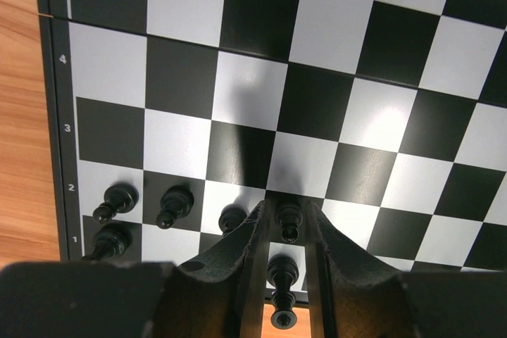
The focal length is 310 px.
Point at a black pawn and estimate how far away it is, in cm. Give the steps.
Position in the image: (177, 198)
Edges: (156, 223), (189, 190)
Span in the image = √((189 - 156)² + (223 - 190)²) = 47 px
Physical span ≈ 2.4 cm
Distance from the camera = focal length × physical span / span in the image = 310 × 2.4 / 47 = 15.8 cm
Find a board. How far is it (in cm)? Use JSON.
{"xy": [386, 109], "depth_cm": 14.8}
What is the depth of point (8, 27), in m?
0.143
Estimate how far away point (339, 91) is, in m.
0.144
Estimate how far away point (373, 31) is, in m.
0.135
